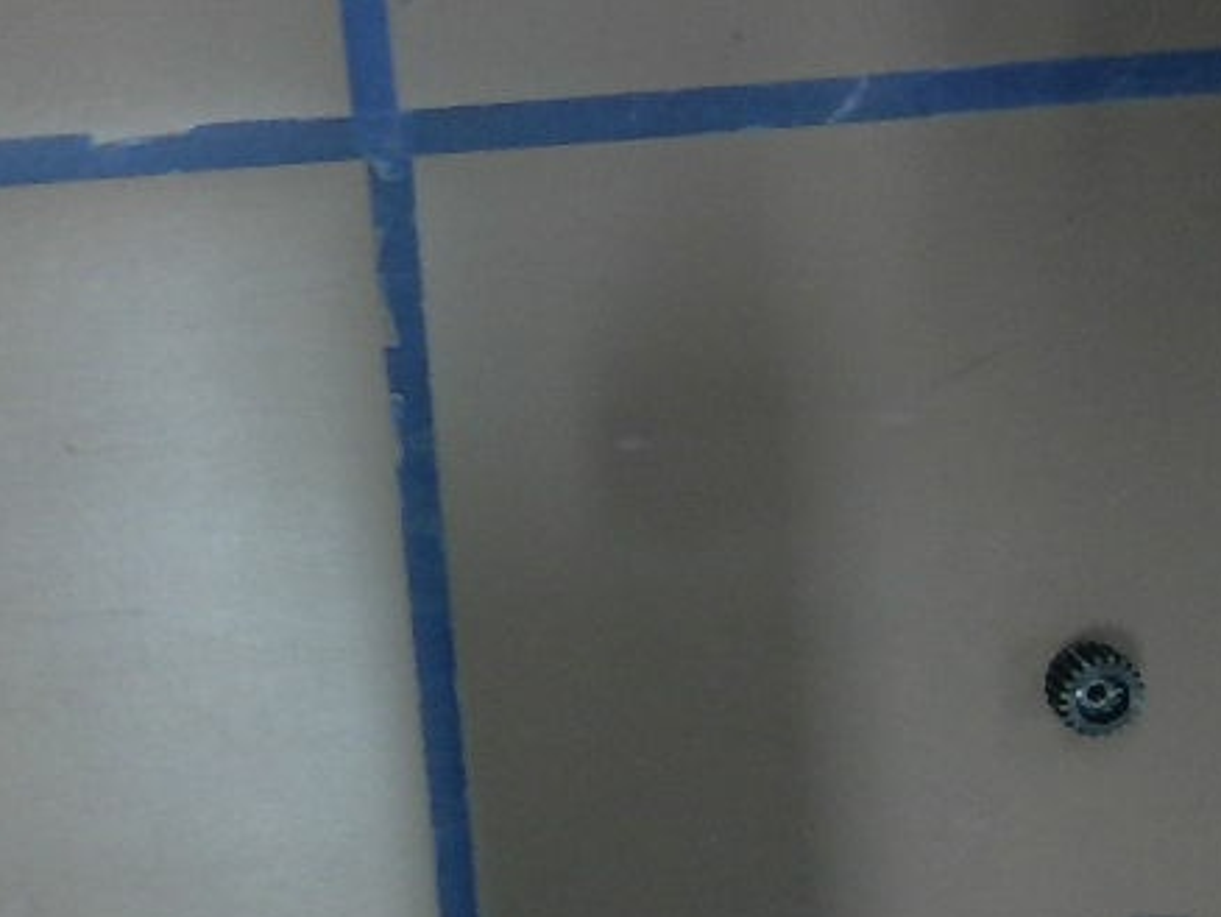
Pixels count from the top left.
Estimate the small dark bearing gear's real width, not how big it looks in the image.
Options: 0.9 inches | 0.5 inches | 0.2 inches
0.9 inches
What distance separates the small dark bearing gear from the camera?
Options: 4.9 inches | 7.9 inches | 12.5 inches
12.5 inches
